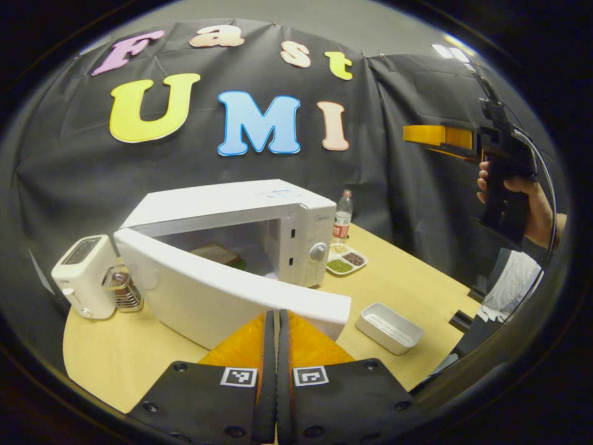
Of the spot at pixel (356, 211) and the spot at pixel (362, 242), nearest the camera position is the spot at pixel (362, 242).
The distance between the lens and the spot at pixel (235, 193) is 0.453 m.
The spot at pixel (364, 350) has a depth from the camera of 0.316 m.
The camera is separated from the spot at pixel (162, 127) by 0.490 m.
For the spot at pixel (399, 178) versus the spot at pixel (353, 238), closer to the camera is the spot at pixel (353, 238).
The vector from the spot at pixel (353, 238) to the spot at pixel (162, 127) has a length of 0.885 m.
